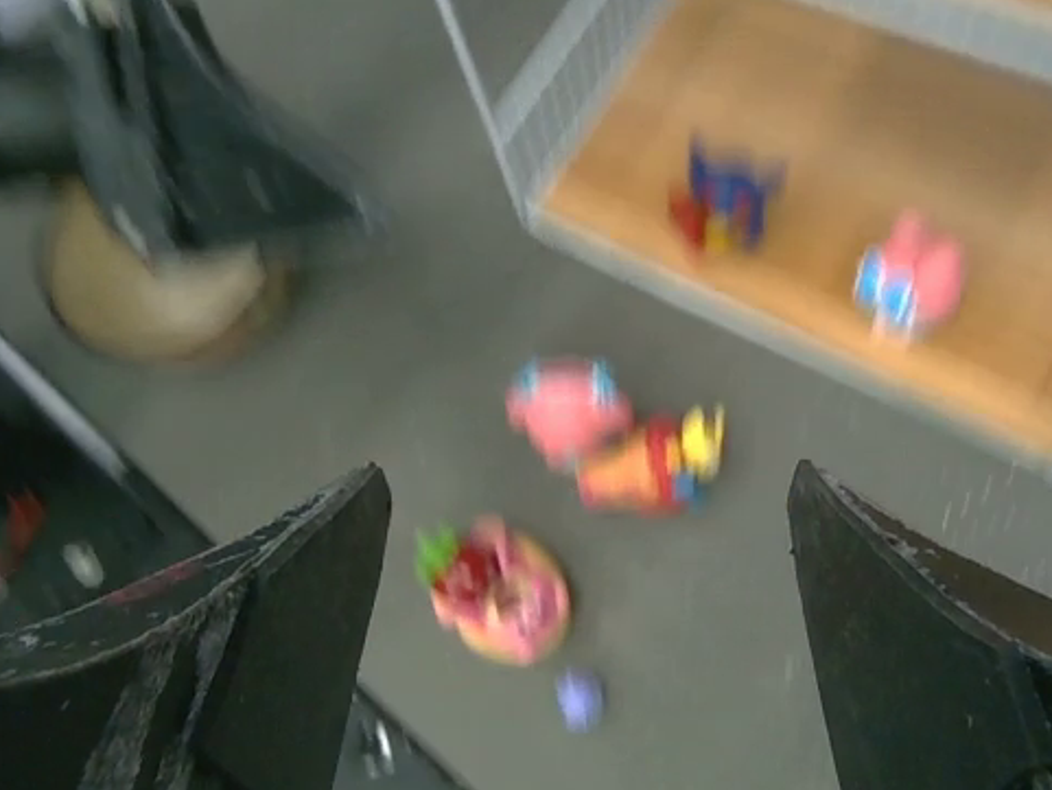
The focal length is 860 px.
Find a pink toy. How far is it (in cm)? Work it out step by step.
Location: (569, 403)
Edge pixels: (528, 433), (610, 374)
Span in the image = sqrt((610 - 528)^2 + (433 - 374)^2) = 101 px
True span ≈ 4.6 cm
Depth = focal length * true span / span in the image = 860 * 4.6 / 101 = 39.2 cm
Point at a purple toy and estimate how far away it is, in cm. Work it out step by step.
Location: (578, 688)
Edge pixels: (579, 672), (579, 732)
Span in the image = 732 - 672 = 60 px
True span ≈ 2.8 cm
Depth = focal length * true span / span in the image = 860 * 2.8 / 60 = 40.1 cm
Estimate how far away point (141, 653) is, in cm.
7.2
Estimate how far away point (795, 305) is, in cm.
43.2
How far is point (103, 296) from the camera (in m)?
0.429
